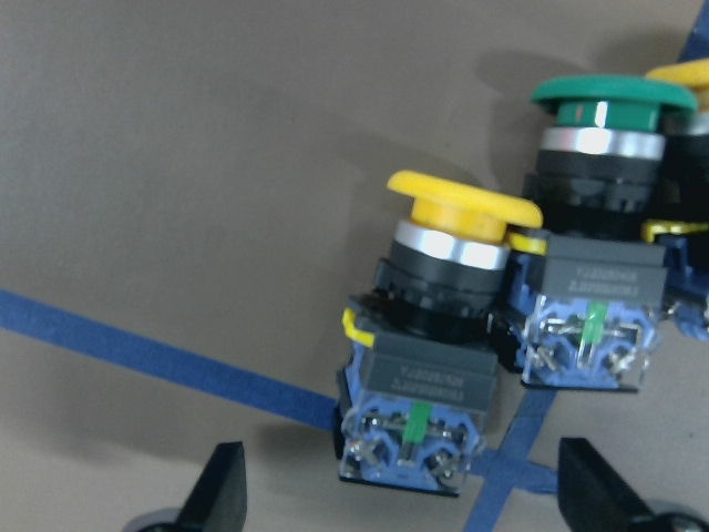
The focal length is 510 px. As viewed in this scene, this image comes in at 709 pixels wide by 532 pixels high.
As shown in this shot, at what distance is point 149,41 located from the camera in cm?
13.0

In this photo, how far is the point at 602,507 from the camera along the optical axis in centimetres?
11.9

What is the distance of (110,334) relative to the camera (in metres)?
0.140

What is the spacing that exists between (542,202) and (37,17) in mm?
135

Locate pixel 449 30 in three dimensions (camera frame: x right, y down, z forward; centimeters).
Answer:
(2.5, -6.5, 14.1)

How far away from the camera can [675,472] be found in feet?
0.571

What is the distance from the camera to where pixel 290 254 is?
0.473 ft

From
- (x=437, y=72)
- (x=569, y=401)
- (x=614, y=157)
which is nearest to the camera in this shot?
(x=614, y=157)

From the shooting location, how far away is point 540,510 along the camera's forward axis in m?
0.169

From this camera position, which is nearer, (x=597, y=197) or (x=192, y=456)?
(x=597, y=197)

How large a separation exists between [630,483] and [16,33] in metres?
0.224

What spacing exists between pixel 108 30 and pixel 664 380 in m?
0.194

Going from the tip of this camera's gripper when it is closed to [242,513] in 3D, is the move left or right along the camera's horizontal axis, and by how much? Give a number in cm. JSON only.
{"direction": "left", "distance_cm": 4.4}

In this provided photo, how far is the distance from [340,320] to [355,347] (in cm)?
1.6

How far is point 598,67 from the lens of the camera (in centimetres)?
14.9

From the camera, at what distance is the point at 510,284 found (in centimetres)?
13.9

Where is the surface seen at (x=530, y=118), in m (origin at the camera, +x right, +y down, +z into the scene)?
(0.050, -0.043, 0.148)

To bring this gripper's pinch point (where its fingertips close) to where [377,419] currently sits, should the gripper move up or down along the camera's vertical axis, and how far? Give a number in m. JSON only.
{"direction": "up", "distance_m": 0.020}

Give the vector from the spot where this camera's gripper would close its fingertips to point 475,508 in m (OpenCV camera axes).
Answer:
(0.026, 0.020, 0.005)

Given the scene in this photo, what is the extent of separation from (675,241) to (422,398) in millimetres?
84

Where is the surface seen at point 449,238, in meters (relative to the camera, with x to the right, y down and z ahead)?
(0.021, -0.007, 0.120)

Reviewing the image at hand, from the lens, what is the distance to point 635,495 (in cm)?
11.3

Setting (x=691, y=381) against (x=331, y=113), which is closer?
(x=331, y=113)

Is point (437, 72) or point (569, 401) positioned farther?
point (569, 401)

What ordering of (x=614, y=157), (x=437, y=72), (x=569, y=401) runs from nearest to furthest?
1. (x=614, y=157)
2. (x=437, y=72)
3. (x=569, y=401)

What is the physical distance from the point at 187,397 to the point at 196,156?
0.067 m

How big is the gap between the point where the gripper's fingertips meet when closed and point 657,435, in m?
0.088
